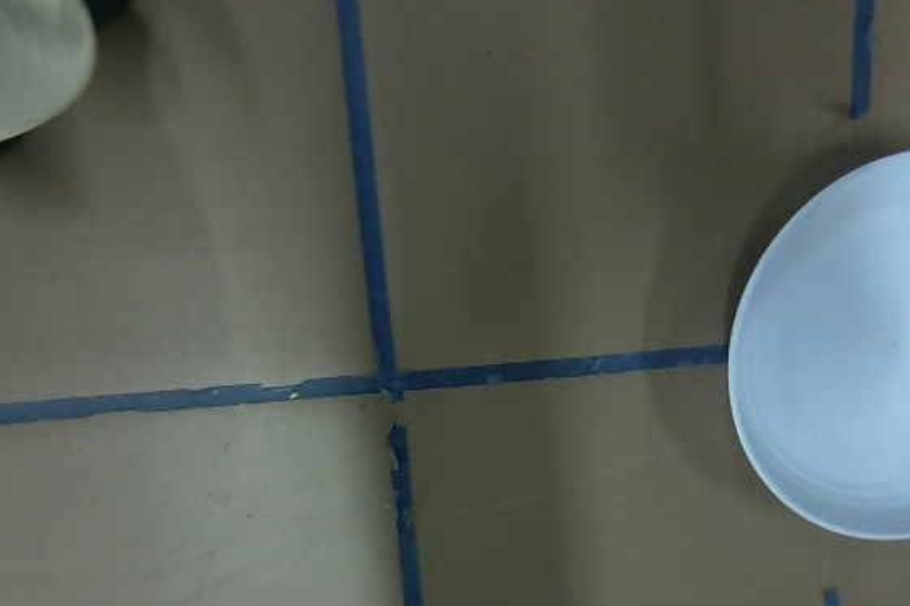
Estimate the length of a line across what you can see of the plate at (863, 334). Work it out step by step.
True size ≈ 18.9 cm
Edges: (860, 169), (860, 536)
Size in pixels = 536 − 169 = 367 px
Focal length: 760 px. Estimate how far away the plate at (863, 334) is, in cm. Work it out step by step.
Distance from the camera = focal length × true size ÷ size in pixels = 760 × 18.9 ÷ 367 = 39.1 cm
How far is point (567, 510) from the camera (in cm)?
41.1
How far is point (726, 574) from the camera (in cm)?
43.0
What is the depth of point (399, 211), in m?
0.36
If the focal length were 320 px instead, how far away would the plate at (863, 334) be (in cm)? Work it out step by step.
Distance from the camera = focal length × true size ÷ size in pixels = 320 × 18.9 ÷ 367 = 16.5 cm
